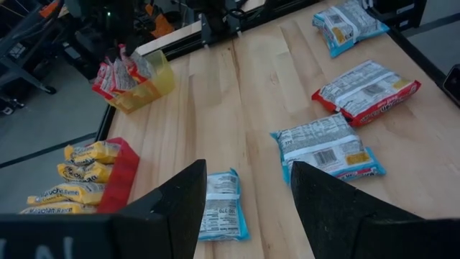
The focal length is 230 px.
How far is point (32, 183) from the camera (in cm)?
220.9
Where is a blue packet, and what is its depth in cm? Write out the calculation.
Location: (223, 226)
Opposite edges: (224, 172), (224, 239)
Apparent size = 239 − 172 = 67 px
Physical size ≈ 10.6 cm
Depth = focal length × physical size ÷ apparent size = 230 × 10.6 ÷ 67 = 36.4 cm
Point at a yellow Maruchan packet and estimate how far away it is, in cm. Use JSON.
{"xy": [101, 151], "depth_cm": 45.0}
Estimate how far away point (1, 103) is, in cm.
343.3
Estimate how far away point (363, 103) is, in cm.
37.6
